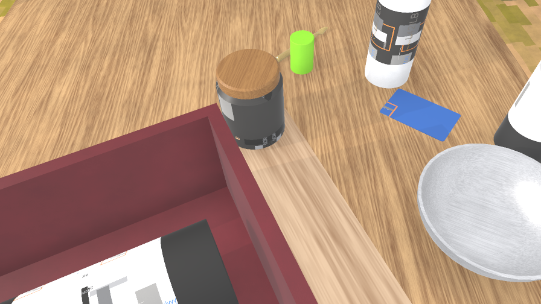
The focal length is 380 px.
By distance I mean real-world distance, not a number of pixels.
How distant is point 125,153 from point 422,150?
0.33m

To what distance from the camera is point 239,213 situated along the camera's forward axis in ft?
1.34

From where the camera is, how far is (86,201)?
1.172ft

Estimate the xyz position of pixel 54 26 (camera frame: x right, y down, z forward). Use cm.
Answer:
(-37.3, -21.6, 65.9)

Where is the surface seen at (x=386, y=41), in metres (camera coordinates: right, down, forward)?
(0.142, -0.134, 0.466)

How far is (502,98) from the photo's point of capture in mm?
497

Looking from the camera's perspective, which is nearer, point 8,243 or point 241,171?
point 241,171

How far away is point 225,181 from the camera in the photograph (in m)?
0.42

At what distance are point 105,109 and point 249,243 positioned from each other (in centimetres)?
29.1

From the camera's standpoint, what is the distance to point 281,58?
56.1cm

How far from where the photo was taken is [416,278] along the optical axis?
36.3 centimetres

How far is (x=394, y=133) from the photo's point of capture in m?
0.47

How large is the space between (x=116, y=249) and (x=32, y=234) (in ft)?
0.25

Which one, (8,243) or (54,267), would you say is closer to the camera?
(8,243)

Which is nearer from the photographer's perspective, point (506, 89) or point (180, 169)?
point (180, 169)

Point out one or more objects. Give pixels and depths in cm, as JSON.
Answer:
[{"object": "card", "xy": [421, 114], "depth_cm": 48.7}, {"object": "bowl", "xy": [485, 210], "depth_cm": 39.7}, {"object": "cylinder", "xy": [302, 52], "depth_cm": 51.5}, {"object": "jar", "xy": [252, 97], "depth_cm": 39.6}]

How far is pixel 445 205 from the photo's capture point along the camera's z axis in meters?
0.40

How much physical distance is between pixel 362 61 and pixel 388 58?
7.7 centimetres
